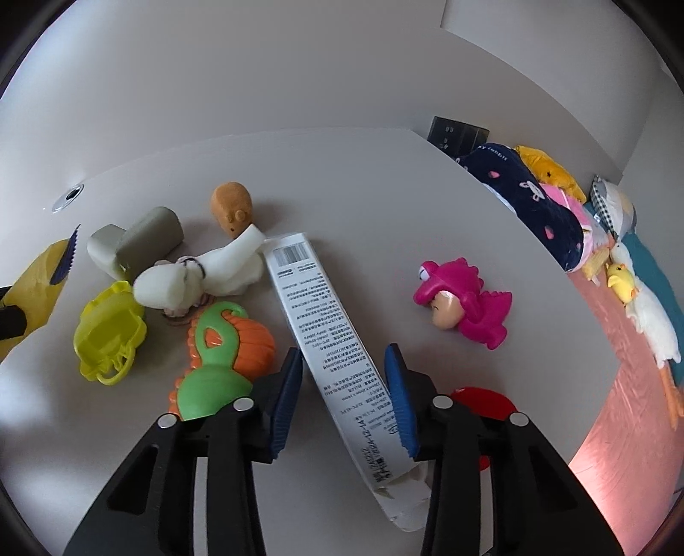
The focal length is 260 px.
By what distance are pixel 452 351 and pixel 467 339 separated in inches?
0.61

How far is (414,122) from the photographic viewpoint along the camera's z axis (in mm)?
400

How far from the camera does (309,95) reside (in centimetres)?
30.3

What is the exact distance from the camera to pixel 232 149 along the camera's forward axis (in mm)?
276

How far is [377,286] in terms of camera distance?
0.572ft

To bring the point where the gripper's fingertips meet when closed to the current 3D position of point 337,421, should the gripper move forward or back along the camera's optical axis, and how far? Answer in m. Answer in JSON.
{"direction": "back", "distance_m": 0.031}

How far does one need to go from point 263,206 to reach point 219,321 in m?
0.127

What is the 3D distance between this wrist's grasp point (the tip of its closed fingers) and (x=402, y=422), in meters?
0.053

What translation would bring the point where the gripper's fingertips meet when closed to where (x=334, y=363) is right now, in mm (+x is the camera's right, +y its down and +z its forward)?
(-6, -4, -18)

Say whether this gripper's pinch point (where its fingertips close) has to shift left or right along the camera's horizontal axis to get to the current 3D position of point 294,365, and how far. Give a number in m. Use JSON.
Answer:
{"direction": "left", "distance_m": 0.022}

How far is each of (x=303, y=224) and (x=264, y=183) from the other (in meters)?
0.075

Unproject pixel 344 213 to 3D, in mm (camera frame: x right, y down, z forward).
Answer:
(-1, -64, 218)

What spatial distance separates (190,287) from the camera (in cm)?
11.4

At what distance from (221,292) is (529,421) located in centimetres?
14.9

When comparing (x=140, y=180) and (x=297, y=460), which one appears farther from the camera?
(x=140, y=180)

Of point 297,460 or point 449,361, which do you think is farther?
point 449,361

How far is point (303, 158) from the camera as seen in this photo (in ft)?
0.897

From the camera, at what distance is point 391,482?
88 mm

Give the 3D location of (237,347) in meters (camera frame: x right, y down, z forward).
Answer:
(-0.049, 0.027, 0.111)

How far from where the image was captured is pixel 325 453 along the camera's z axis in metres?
0.108

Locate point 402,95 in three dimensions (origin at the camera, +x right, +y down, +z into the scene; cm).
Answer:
(9.6, -32.5, 34.6)

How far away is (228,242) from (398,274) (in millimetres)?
127

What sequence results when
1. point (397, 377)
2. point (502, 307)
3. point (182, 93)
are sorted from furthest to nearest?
point (182, 93), point (502, 307), point (397, 377)

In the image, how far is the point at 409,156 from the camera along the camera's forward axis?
32.4 centimetres

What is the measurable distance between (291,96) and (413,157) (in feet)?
0.645

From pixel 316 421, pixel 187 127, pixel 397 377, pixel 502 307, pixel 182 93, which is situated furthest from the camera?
pixel 187 127

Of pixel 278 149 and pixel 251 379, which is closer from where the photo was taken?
pixel 251 379
